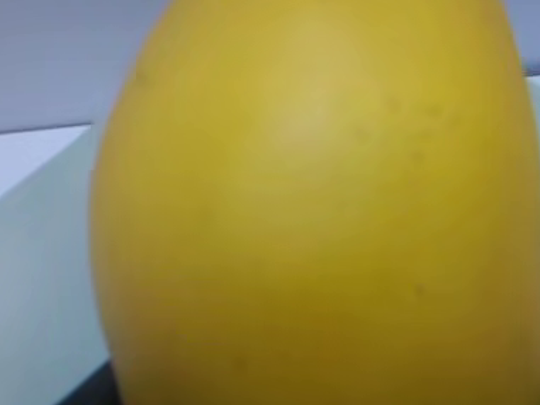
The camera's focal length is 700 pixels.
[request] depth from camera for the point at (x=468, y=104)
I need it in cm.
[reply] 8.3 centimetres
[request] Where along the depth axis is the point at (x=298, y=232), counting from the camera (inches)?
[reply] 3.1 inches
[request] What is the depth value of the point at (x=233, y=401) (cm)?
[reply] 8.3 centimetres
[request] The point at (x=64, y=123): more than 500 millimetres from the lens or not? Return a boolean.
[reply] false
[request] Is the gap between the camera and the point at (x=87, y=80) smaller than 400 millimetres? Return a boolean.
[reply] true
